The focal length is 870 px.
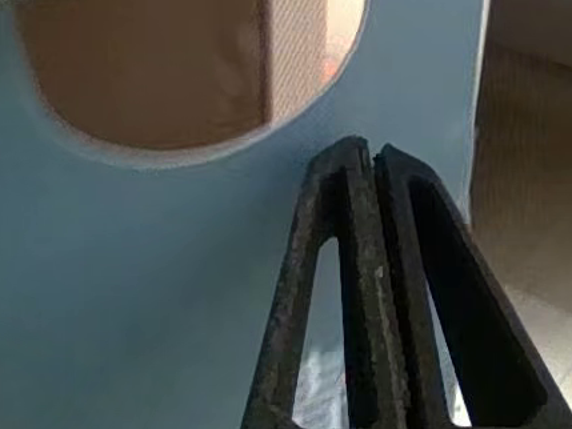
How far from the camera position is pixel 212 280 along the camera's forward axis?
13.2 cm

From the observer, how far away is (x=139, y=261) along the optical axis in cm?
12.3

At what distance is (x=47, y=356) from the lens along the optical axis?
12.3cm

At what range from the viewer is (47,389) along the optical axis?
0.411 feet

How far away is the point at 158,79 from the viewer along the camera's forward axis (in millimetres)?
174
